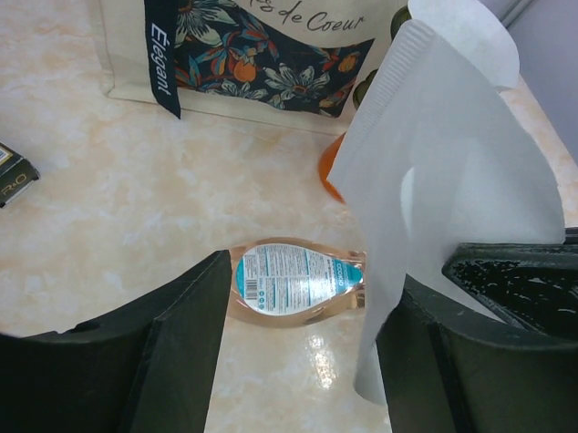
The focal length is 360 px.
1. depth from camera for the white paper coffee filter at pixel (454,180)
11 centimetres
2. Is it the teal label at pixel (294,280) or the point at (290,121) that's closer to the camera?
the teal label at pixel (294,280)
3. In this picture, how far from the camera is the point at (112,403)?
6 centimetres
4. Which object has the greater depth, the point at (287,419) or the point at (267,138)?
the point at (267,138)
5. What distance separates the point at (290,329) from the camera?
37 centimetres
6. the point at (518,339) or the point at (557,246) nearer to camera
the point at (518,339)
